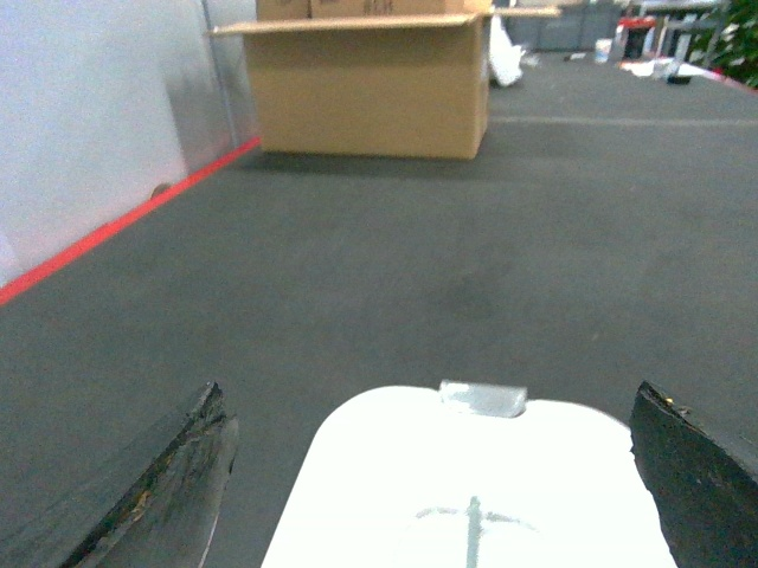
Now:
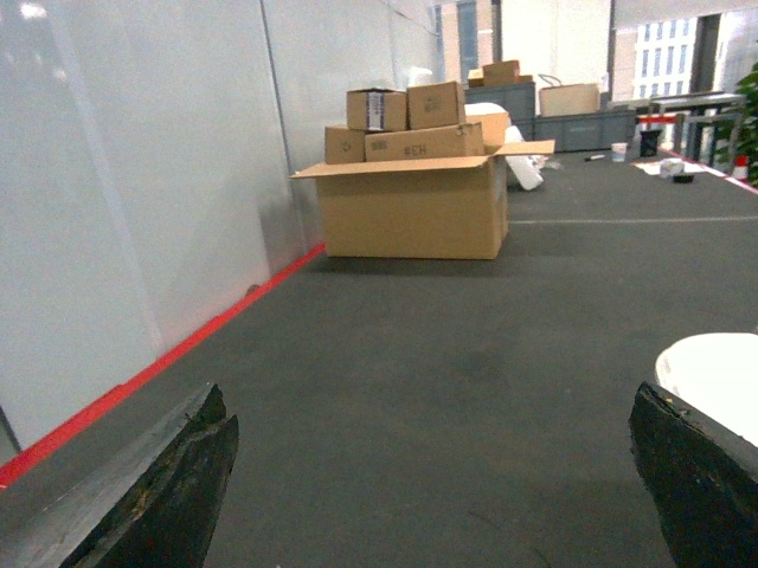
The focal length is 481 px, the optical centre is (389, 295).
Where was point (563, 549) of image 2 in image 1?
out of view
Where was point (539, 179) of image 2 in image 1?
[517, 74]
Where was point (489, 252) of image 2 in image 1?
[469, 149]
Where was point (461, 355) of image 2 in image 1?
[439, 282]
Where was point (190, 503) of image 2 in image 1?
on the gripper
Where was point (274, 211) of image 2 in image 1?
[189, 84]
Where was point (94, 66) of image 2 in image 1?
out of view
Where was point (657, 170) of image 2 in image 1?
[649, 71]
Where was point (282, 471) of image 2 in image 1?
hidden
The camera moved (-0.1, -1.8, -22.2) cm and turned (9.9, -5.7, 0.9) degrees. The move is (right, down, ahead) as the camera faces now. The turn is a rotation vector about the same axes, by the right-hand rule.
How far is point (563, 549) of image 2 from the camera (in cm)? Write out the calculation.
Match in image 1: out of view, so can't triangulate
Depth by eye: about 41.9 cm
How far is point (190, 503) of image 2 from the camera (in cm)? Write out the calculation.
Match in image 1: it moves with the camera, so can't triangulate
Depth by eye: about 7.9 cm
